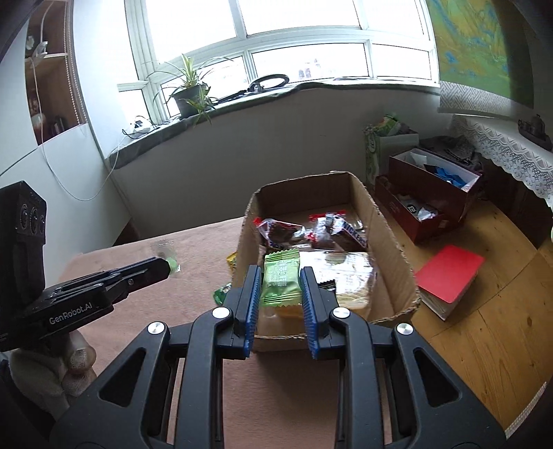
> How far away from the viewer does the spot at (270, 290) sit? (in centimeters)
11.7
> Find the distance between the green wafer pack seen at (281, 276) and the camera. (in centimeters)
12.3
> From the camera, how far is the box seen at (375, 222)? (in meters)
0.248
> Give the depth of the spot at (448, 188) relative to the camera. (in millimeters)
450
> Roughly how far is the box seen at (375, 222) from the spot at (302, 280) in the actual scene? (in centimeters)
18.0
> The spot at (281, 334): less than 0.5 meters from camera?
yes
